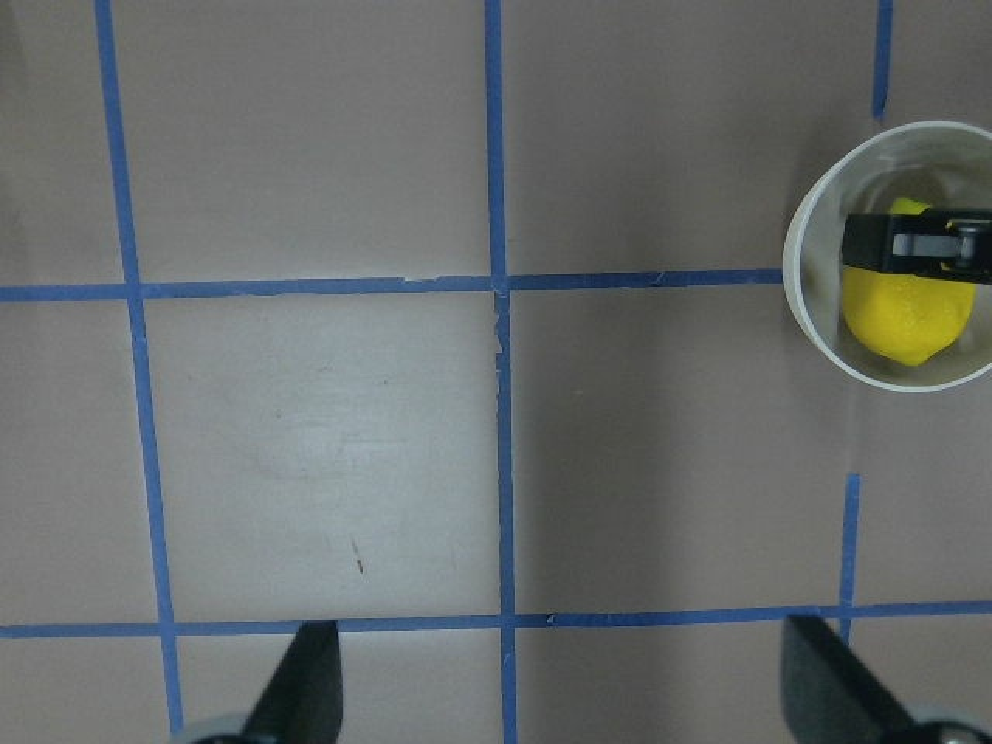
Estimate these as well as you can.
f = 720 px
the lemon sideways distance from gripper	Right by 227 mm
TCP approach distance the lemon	276 mm
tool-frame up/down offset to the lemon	Up by 61 mm
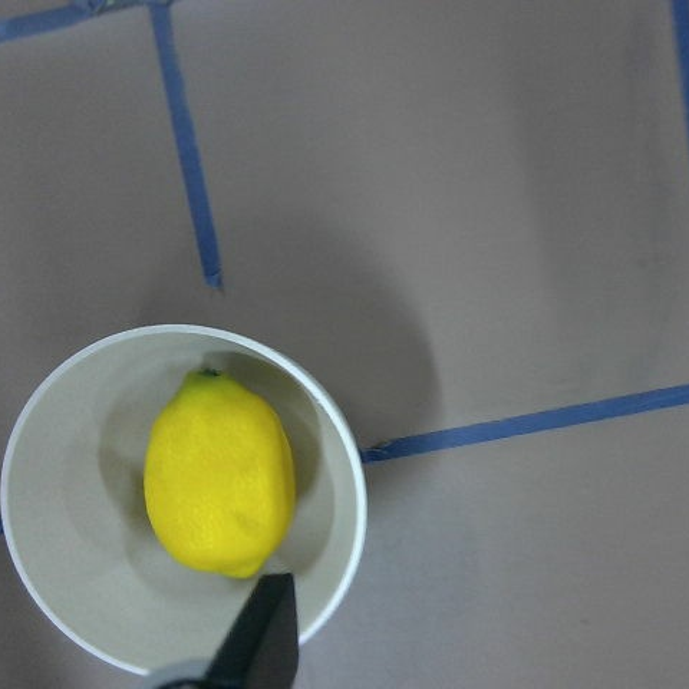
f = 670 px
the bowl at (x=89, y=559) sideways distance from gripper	Left by 173 mm
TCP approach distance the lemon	122 mm
